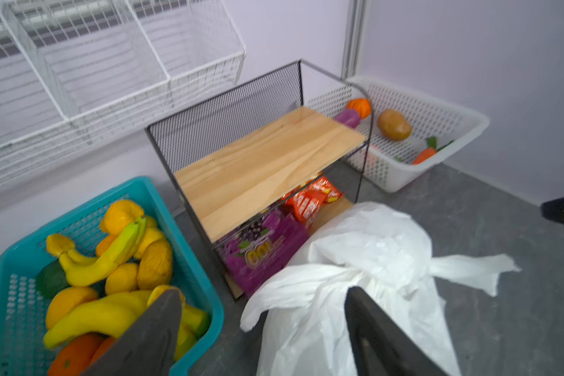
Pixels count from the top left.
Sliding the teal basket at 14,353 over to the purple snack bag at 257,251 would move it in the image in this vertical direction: up.
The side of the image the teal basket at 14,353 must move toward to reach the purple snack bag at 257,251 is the right.
